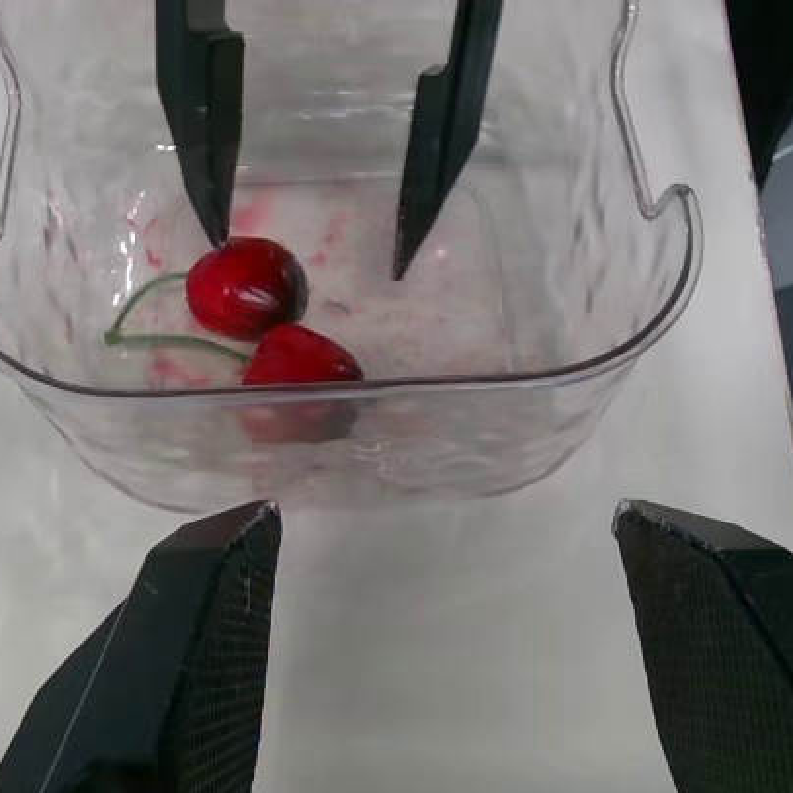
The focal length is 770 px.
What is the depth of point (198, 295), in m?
0.201
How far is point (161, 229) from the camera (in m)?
0.230
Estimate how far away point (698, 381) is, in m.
0.213
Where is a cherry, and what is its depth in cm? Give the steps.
Location: (245, 288)
Endpoints: (194, 312), (297, 263)
Size in the image = sqrt((297 - 194)^2 + (312 - 263)^2) = 114 px
True size: about 3.0 cm
Distance = focal length * true size / size in the image = 770 * 3.0 / 114 = 20.3 cm
